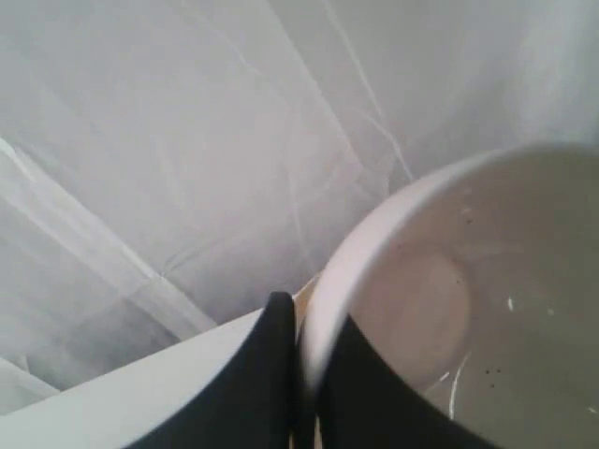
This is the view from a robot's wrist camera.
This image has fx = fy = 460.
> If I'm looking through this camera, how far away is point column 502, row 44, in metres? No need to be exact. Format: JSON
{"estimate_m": 0.45}
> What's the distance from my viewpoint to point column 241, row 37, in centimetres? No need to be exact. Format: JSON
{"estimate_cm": 43}
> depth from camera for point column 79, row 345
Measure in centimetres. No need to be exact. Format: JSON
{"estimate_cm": 63}
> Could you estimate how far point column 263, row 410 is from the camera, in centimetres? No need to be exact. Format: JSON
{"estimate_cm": 7}
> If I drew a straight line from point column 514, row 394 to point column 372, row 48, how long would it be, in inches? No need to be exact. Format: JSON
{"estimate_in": 14}
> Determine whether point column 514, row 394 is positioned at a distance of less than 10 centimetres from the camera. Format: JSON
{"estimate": false}
